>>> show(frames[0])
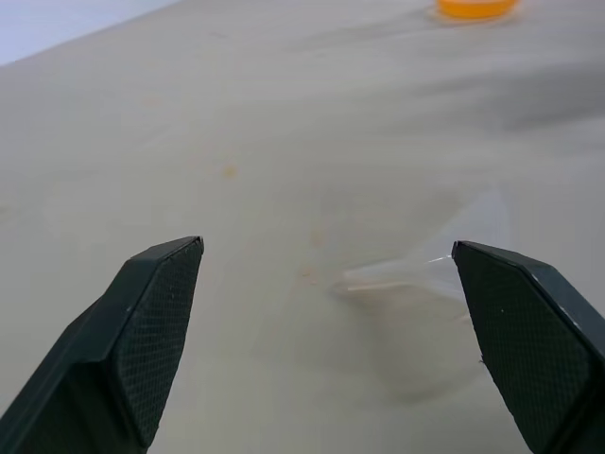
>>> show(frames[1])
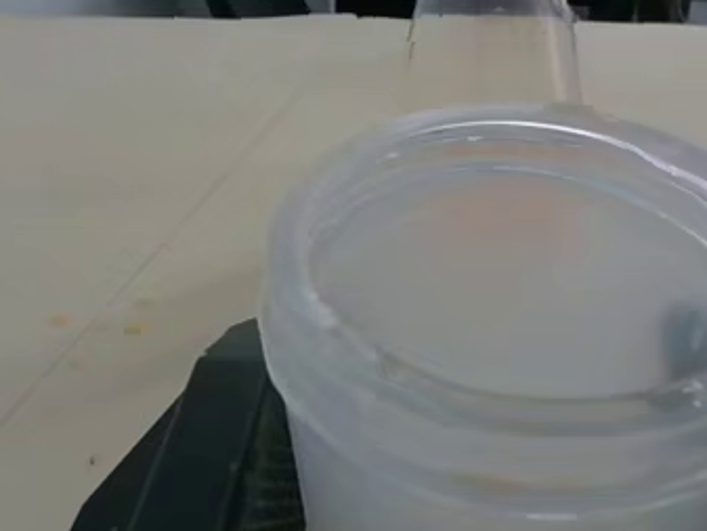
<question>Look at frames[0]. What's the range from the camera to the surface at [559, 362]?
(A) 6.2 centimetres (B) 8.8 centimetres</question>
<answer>(A) 6.2 centimetres</answer>
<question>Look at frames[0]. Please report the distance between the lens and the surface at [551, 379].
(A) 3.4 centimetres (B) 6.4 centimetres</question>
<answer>(B) 6.4 centimetres</answer>
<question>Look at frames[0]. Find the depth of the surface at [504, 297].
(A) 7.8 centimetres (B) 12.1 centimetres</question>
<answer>(A) 7.8 centimetres</answer>
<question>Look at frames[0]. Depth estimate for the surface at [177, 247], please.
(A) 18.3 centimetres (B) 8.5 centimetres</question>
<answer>(B) 8.5 centimetres</answer>
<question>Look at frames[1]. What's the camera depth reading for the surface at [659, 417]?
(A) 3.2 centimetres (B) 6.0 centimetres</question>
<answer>(B) 6.0 centimetres</answer>
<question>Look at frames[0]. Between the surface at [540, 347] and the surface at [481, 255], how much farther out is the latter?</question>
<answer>2.2 centimetres</answer>
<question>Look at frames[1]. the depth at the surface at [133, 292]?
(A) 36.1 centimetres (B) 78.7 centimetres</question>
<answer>(A) 36.1 centimetres</answer>
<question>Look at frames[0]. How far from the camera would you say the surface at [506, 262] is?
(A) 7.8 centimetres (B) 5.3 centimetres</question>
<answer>(A) 7.8 centimetres</answer>
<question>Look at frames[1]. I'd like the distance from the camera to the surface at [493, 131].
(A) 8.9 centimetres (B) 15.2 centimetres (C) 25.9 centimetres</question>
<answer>(A) 8.9 centimetres</answer>
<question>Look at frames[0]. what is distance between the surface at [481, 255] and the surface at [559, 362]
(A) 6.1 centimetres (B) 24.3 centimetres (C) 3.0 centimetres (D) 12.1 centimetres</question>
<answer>(C) 3.0 centimetres</answer>
